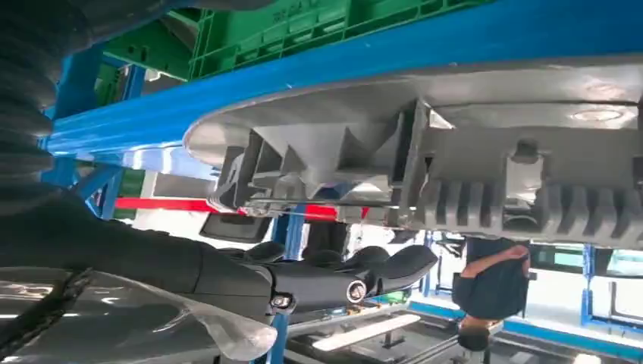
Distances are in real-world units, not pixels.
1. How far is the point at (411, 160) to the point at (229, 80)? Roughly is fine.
15 centimetres
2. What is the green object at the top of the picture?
It is a green plastic crate or bin with a ribbed surface.
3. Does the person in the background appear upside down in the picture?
Yes, they appear upside down.
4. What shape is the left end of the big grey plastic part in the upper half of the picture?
Rounded and curved
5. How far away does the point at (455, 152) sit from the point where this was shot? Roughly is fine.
11 centimetres
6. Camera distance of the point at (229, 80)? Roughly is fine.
21 centimetres
